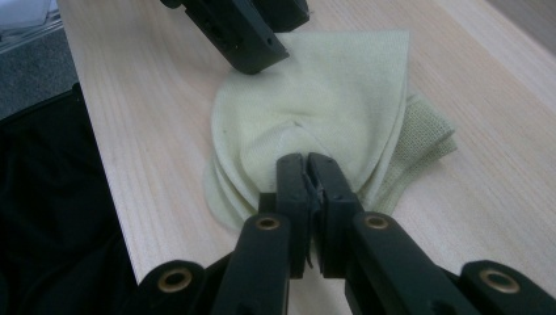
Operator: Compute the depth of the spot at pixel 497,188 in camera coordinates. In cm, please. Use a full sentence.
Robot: The spot at pixel 497,188 appears at a camera distance of 11.7 centimetres.
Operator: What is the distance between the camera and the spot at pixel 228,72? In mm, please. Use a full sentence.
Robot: From the viewpoint of this photo, the spot at pixel 228,72 is 142 millimetres away.
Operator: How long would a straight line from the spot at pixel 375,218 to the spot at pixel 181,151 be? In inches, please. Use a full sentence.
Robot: In the real scene, the spot at pixel 375,218 and the spot at pixel 181,151 are separated by 3.8 inches, point to point.
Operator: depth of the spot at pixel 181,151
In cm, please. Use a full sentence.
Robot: The spot at pixel 181,151 sits 13.3 centimetres from the camera.
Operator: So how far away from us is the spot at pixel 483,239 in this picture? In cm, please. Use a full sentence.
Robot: In camera coordinates, the spot at pixel 483,239 has a depth of 11.0 centimetres.
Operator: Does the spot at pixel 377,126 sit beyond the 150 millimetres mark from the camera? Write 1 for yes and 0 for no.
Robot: 0
